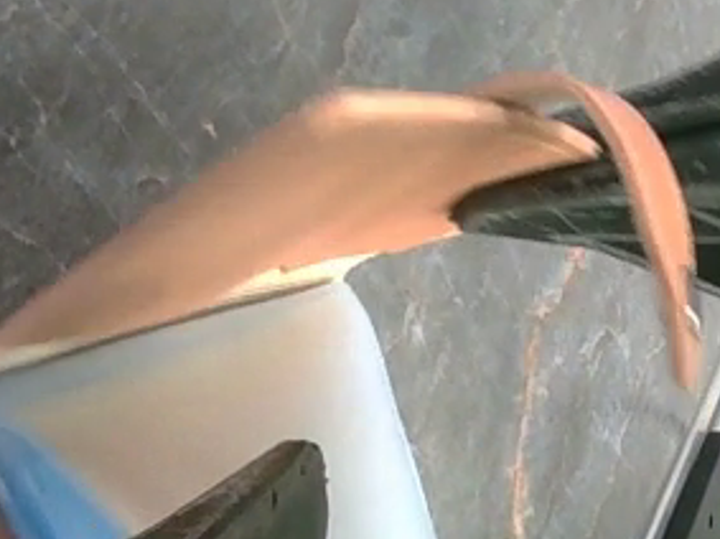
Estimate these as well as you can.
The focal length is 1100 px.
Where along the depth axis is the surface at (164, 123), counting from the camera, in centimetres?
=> 20.7 centimetres.
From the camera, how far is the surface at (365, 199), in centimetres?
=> 16.7 centimetres.
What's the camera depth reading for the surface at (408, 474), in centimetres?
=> 22.6 centimetres.
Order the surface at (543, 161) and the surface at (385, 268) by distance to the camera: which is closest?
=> The surface at (543, 161).
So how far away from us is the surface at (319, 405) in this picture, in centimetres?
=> 21.0 centimetres.
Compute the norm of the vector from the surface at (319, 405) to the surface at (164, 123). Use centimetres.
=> 5.8 centimetres.
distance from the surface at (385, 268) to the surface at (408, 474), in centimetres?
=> 5.7 centimetres.
